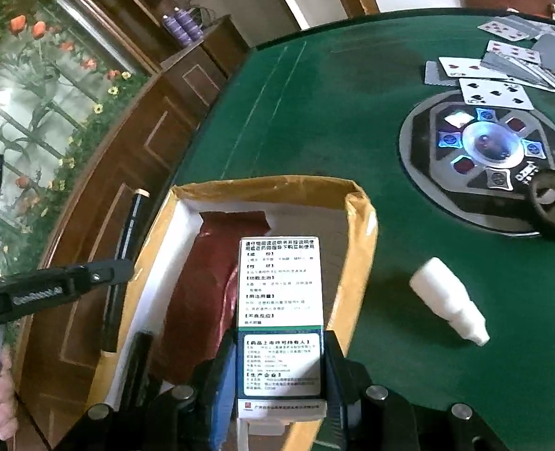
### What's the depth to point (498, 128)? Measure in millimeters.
Close to 212 millimeters.

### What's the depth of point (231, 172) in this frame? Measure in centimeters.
About 35.3 centimeters.

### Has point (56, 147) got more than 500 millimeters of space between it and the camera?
Yep

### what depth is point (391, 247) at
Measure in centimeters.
Its depth is about 20.9 centimeters.

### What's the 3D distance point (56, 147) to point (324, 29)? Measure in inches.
About 37.4 inches, straight-line.

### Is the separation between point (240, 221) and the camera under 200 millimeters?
Nope

